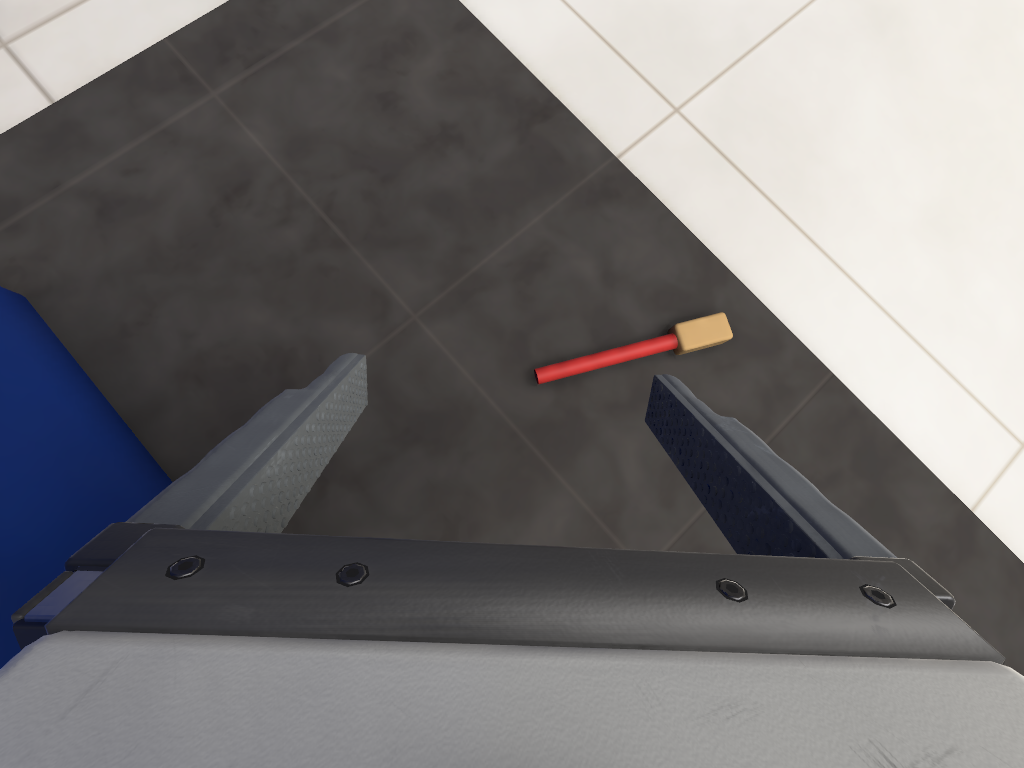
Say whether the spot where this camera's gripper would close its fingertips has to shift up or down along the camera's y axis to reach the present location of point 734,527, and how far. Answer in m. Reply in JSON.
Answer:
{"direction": "down", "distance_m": 0.040}

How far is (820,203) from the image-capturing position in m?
0.40

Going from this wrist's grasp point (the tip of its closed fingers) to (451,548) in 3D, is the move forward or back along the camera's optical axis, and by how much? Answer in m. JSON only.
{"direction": "back", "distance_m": 0.133}

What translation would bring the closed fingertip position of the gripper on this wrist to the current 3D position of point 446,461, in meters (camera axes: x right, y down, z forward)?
(-0.046, 0.053, 0.120)

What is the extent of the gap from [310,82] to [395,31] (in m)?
0.09

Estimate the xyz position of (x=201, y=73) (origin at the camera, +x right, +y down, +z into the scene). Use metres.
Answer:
(-0.254, -0.254, 0.372)

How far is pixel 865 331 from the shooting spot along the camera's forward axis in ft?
1.25

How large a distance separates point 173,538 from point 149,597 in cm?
1.2

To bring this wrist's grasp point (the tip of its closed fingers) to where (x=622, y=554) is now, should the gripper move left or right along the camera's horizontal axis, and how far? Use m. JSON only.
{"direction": "right", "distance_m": 0.019}

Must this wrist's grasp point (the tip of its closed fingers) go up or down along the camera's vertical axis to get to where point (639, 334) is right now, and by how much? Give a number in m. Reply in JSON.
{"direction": "up", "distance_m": 0.041}

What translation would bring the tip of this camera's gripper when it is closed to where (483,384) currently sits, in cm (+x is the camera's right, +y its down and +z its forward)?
(-2.1, -0.2, 13.2)

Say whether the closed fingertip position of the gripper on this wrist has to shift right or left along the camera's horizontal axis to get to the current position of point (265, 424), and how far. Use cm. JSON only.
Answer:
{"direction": "left", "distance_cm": 7.1}

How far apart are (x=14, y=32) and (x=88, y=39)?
0.06 m

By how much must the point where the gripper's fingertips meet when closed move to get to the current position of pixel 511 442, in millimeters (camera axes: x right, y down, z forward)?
(0, 41, 125)

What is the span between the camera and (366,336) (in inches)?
13.42

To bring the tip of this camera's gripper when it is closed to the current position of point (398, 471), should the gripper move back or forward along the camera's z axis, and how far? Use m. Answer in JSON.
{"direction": "forward", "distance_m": 0.116}

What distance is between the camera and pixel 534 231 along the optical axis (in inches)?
14.45

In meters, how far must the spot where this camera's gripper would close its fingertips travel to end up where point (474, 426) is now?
0.13

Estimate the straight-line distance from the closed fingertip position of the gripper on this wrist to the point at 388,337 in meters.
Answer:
0.17

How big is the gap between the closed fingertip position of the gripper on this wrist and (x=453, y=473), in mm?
140
